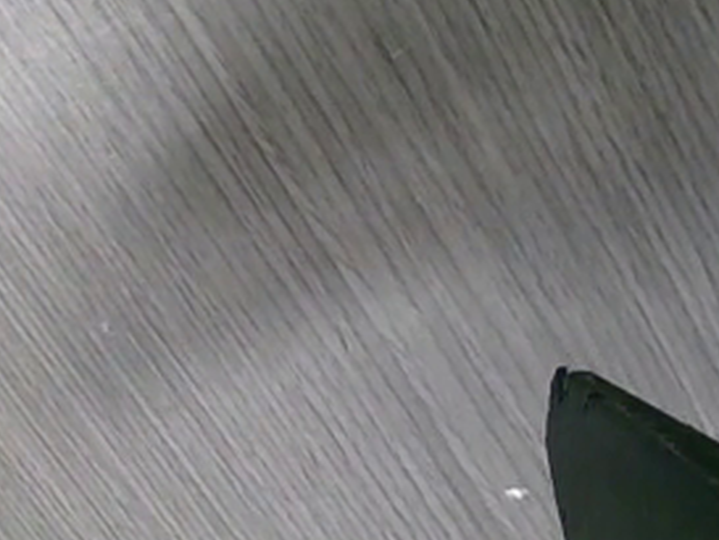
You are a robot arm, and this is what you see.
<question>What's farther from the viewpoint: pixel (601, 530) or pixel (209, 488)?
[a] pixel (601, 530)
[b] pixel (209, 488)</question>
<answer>b</answer>
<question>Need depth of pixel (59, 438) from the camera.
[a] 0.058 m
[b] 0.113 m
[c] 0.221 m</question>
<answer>c</answer>
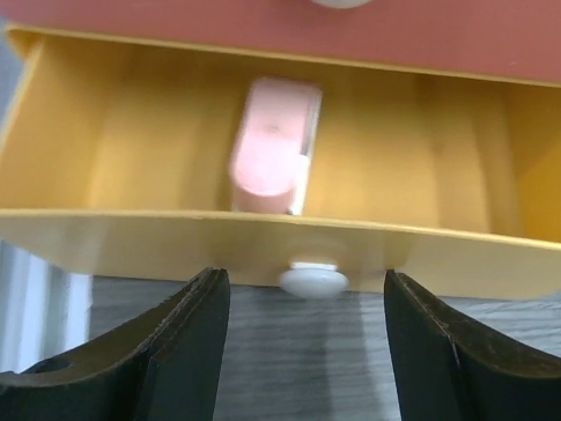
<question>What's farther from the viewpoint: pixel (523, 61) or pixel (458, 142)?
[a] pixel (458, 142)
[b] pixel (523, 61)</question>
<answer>a</answer>
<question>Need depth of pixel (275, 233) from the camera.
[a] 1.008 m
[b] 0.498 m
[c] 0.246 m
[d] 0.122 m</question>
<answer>d</answer>
